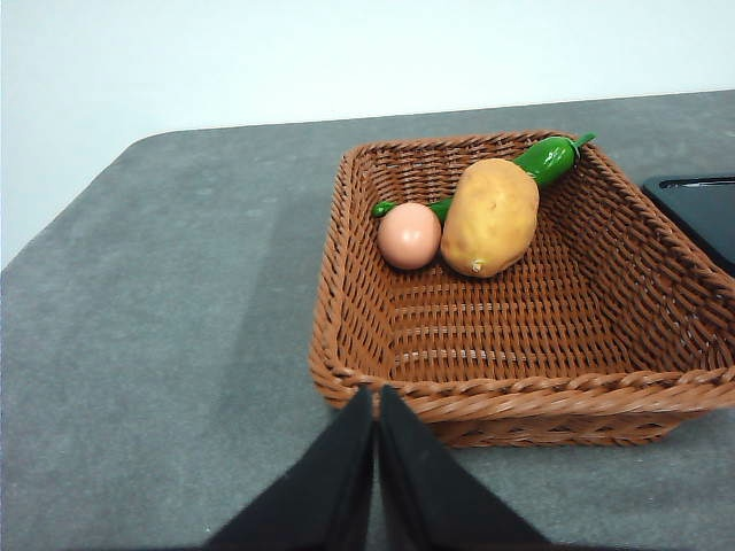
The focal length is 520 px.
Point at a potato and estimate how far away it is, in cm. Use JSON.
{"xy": [490, 218], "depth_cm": 31.1}
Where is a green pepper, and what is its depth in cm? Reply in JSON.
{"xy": [552, 155], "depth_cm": 38.7}
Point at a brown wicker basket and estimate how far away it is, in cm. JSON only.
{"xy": [598, 341], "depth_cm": 29.5}
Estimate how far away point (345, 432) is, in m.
0.10
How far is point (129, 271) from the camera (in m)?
0.41
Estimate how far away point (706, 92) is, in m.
0.72
